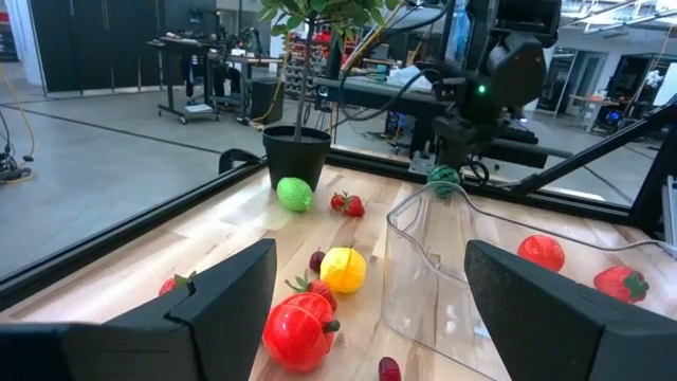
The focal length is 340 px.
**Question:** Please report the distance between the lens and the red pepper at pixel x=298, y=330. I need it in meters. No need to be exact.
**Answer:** 0.26 meters.

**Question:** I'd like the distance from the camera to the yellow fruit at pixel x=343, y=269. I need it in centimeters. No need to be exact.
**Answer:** The camera is 36 centimeters from the yellow fruit at pixel x=343, y=269.

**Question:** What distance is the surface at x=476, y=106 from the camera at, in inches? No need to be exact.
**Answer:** Close to 20 inches.

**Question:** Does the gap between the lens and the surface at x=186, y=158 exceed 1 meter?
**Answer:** Yes.

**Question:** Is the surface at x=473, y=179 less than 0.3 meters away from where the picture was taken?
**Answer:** No.

